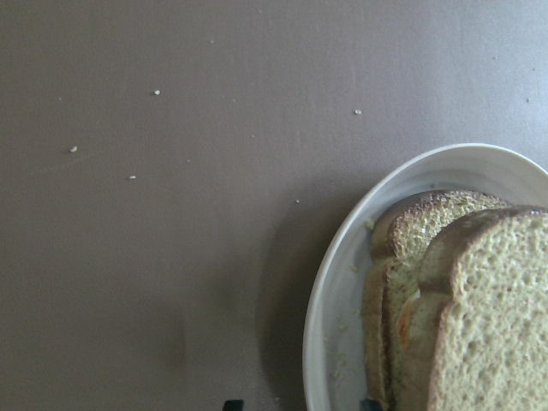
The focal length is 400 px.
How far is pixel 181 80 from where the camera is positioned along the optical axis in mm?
169

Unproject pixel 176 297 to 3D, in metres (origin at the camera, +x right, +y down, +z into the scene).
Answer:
(-0.041, 0.038, 0.167)

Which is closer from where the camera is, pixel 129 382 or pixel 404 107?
pixel 129 382

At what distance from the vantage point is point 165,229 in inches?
6.53

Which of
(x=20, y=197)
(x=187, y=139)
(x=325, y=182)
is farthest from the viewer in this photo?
(x=325, y=182)

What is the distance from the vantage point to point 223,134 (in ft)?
0.576

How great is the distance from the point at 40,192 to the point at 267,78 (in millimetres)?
106

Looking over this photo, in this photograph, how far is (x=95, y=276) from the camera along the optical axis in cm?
15.6

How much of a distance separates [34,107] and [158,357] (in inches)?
4.30

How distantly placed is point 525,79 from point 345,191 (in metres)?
0.148

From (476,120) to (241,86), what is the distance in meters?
0.142

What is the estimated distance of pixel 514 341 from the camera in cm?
15.6

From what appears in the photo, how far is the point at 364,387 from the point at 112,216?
13.3cm

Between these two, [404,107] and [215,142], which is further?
[404,107]

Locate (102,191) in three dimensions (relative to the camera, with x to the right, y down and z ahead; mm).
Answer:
(-68, -7, 157)

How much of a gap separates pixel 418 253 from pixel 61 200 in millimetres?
150

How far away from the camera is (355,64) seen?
0.659 ft

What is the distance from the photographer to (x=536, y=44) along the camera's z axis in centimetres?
25.1

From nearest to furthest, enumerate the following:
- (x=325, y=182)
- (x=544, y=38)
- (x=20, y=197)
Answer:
(x=20, y=197) → (x=325, y=182) → (x=544, y=38)

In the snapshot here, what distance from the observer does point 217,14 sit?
0.175m

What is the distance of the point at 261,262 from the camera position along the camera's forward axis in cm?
18.1

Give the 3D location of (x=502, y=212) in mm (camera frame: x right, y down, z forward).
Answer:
(92, 2, 160)

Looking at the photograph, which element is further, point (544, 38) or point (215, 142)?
point (544, 38)
